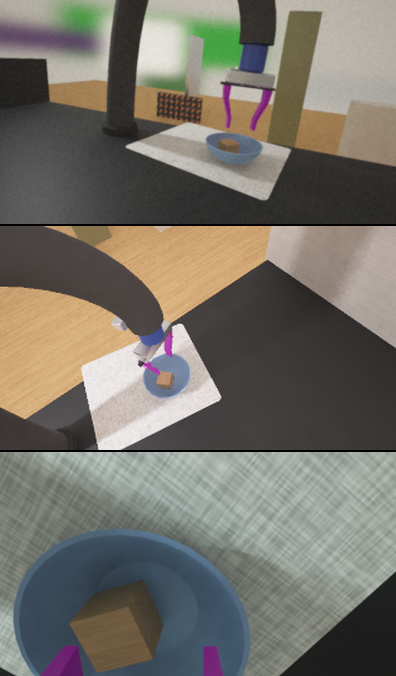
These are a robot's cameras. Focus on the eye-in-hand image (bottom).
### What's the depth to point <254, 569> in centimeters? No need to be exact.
approx. 18 centimetres

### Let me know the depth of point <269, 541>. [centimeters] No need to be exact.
approx. 17 centimetres

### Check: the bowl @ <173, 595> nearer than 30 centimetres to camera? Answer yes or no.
yes

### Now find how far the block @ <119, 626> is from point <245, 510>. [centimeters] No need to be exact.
approx. 9 centimetres

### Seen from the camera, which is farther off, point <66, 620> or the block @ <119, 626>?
point <66, 620>

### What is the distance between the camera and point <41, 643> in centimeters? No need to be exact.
approx. 17 centimetres

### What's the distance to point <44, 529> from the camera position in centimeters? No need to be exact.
approx. 18 centimetres

